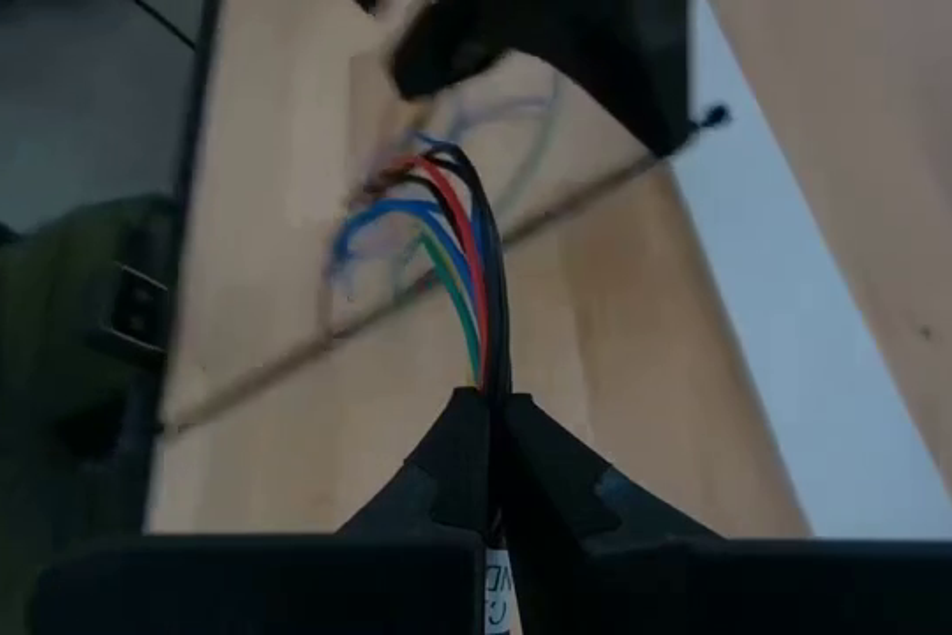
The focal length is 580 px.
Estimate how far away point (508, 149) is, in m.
0.35
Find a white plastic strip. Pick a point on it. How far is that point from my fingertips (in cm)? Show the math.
Where the fingertips would meet: at (489, 420), depth ~ 10.9 cm
White plastic strip: at (868, 485), depth ~ 22.3 cm
Ahead = object depth - fingertip depth = 22.3 - 10.9 = 11.4 cm
Right of the fingertips ~ 16.1 cm
Down from the fingertips ~ 4.6 cm
Straight-line distance = sqrt(ahead**2 + right**2 + down**2) = sqrt(11.4**2 + 16.1**2 + 4.6**2) = 20.3 cm
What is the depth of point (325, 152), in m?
0.39
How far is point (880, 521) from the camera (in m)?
0.22
